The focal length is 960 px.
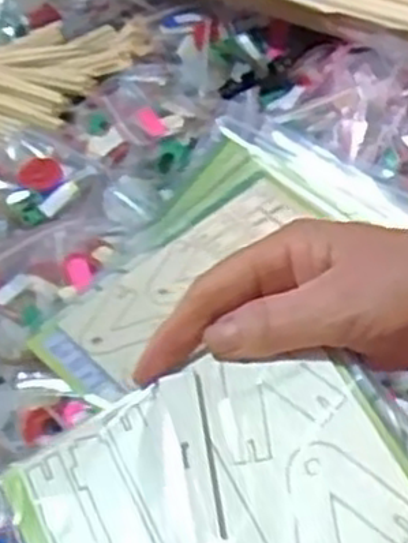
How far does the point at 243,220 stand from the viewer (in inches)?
25.59

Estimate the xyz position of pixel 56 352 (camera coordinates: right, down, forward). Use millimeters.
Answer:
(-89, 49, 585)

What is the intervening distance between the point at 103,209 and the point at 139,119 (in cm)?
10.1

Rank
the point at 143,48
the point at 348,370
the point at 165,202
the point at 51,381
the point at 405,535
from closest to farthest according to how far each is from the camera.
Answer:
the point at 405,535 < the point at 348,370 < the point at 51,381 < the point at 165,202 < the point at 143,48

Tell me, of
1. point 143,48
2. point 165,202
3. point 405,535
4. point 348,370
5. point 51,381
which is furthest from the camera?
point 143,48

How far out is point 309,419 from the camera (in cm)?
35.7

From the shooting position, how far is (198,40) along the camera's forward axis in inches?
33.25

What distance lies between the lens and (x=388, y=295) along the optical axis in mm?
346

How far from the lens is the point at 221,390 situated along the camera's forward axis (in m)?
0.37

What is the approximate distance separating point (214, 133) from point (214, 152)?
0.02 meters

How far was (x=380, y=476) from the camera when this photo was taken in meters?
0.34

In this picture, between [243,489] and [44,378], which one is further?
[44,378]

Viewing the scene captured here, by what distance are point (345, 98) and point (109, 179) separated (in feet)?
0.63

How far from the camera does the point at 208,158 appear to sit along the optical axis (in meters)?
0.71

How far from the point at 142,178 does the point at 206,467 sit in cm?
40.7

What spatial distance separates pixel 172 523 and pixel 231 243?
308 millimetres

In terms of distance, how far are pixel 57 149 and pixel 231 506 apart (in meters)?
0.47

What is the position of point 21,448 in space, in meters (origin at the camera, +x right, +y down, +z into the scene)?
(-0.105, 0.102, 0.555)

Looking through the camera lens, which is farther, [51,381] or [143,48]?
[143,48]

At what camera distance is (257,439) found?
1.176ft

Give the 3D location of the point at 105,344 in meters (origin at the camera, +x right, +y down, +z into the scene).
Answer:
(-0.060, 0.045, 0.587)

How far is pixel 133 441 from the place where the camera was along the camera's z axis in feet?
1.23

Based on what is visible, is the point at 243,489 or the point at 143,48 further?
the point at 143,48
